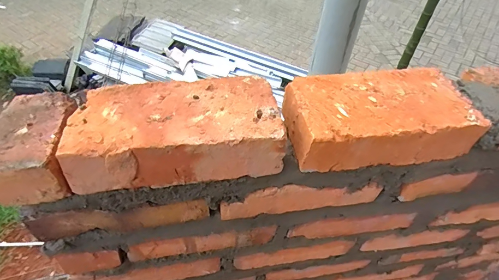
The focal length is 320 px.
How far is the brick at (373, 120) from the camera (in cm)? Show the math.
Opposite edges: (288, 138), (490, 121)
Physical size ≈ 18.2 cm
Size in the image = √((490 - 288)² + (138 - 121)²) = 203 px
Distance = focal length · physical size / size in the image = 320 · 18.2 / 203 = 28.7 cm
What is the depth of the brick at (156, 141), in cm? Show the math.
Opposite edges: (56, 151), (286, 129)
Physical size ≈ 18.6 cm
Size in the image = √((286 - 56)² + (151 - 129)²) = 231 px
Distance = focal length · physical size / size in the image = 320 · 18.6 / 231 = 25.8 cm
